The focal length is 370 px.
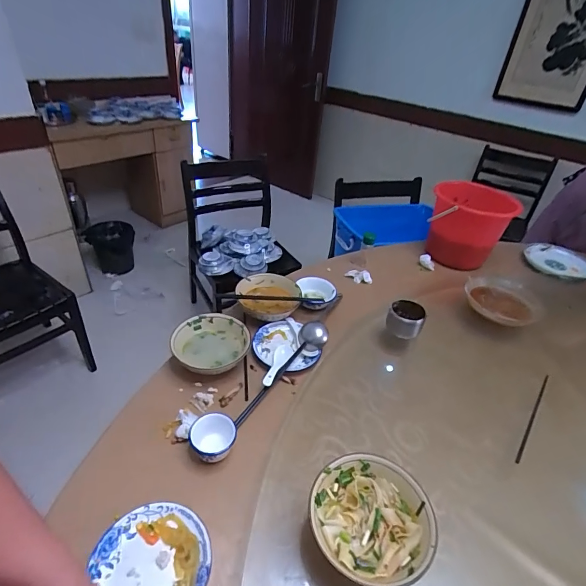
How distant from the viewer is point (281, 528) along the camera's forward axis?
55.7 cm

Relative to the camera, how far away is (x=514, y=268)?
1245mm

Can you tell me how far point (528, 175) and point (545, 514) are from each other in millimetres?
2296

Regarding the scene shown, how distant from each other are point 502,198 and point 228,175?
120.1cm

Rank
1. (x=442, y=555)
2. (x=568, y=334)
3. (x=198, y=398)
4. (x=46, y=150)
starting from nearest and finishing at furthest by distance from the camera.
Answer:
(x=442, y=555) < (x=198, y=398) < (x=568, y=334) < (x=46, y=150)

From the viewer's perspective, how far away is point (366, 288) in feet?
3.570

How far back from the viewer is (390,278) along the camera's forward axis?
1105 mm

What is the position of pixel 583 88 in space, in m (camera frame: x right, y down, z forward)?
(1.603, -1.128, 2.065)

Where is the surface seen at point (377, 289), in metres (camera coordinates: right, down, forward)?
(0.242, -0.010, 1.076)

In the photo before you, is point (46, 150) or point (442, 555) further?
point (46, 150)

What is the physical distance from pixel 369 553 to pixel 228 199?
1.598 metres

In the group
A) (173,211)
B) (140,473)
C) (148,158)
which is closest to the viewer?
(140,473)

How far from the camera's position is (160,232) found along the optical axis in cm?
253.1

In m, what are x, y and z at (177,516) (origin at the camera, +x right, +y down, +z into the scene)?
(-0.168, 0.326, 0.545)

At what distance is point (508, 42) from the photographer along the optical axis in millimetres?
2118

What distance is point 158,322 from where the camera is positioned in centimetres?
206.9

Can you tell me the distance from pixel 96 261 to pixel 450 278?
1962 mm

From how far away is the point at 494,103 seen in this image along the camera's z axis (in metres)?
2.354

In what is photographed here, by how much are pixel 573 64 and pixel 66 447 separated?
3158 mm

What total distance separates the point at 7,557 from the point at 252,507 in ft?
1.070

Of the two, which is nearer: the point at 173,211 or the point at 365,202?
the point at 365,202

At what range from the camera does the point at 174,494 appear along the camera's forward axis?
0.588m
